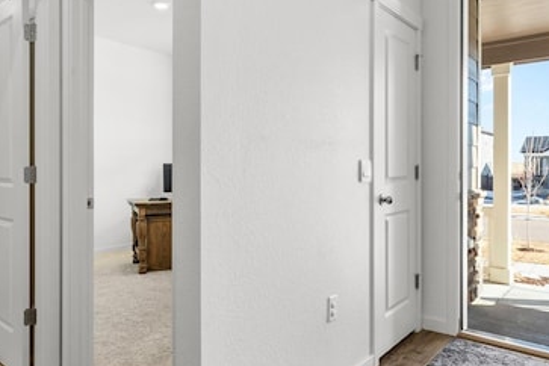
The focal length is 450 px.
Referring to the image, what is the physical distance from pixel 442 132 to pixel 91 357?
252 centimetres

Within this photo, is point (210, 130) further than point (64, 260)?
No

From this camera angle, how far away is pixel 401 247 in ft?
9.48

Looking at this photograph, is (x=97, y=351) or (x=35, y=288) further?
(x=97, y=351)

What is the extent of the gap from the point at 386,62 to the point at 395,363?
1.73 metres

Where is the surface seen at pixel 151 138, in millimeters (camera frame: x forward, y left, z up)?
(6432, 1783, 652)

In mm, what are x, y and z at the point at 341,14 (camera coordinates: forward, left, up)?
(2244, -329, 845)

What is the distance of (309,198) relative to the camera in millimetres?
2017

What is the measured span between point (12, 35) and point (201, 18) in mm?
1471

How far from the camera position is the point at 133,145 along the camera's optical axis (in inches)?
244

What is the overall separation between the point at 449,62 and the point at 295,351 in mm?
2131

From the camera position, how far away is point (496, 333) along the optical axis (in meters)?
3.10

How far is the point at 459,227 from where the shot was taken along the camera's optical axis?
303 centimetres

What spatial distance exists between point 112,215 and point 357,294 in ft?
14.5

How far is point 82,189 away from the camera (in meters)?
2.30

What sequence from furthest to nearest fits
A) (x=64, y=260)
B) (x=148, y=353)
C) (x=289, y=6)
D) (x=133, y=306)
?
(x=133, y=306)
(x=148, y=353)
(x=64, y=260)
(x=289, y=6)

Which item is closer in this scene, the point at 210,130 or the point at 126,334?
the point at 210,130

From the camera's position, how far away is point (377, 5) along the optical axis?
2.54 metres

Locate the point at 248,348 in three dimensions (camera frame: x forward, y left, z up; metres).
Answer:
(1.70, 0.10, -0.62)

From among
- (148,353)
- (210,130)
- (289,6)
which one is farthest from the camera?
(148,353)

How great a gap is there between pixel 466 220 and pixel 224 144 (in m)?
2.23

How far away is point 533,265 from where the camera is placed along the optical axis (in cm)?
540

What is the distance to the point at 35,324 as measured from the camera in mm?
2303
